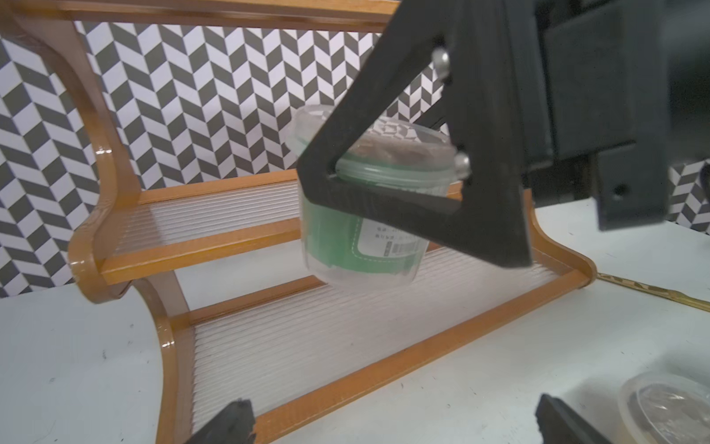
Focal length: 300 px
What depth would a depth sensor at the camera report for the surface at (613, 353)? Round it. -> 29 cm
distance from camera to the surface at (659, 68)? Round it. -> 6 cm
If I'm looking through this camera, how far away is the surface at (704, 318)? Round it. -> 32 cm
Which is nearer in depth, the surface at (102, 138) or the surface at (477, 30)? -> The surface at (477, 30)
